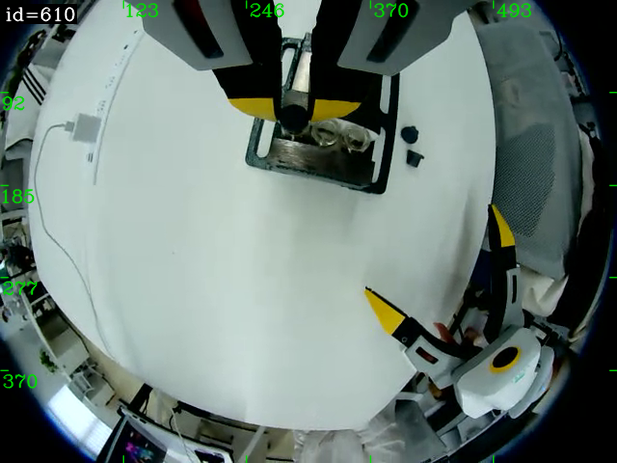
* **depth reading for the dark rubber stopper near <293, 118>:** 0.117 meters
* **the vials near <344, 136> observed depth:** 0.137 meters
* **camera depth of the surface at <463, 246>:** 0.200 meters
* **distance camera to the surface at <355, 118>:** 0.140 meters
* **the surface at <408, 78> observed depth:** 0.168 meters
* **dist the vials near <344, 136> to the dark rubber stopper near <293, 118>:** 0.042 meters
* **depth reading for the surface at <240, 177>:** 0.189 meters
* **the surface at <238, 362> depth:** 0.227 meters
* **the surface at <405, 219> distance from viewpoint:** 0.194 meters
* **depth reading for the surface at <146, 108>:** 0.174 meters
